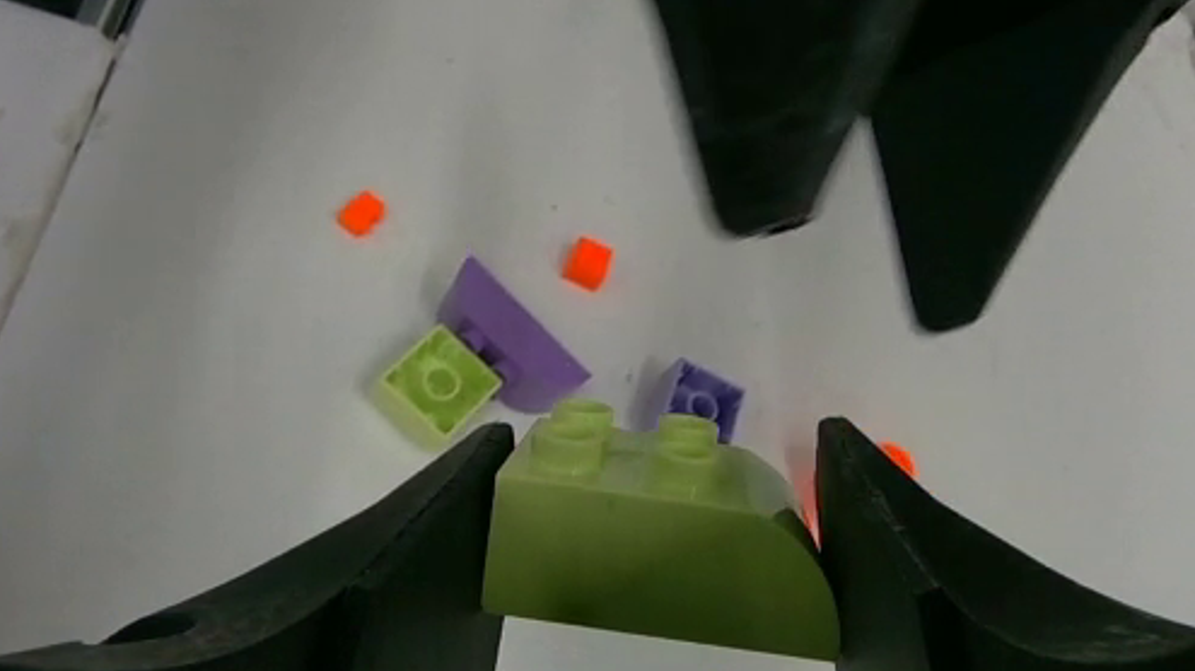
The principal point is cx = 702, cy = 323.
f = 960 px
Give the position of the purple slope in the camera frame (x right, y down, z forward), in centimeters. (-6.9, 0.4, 34.8)
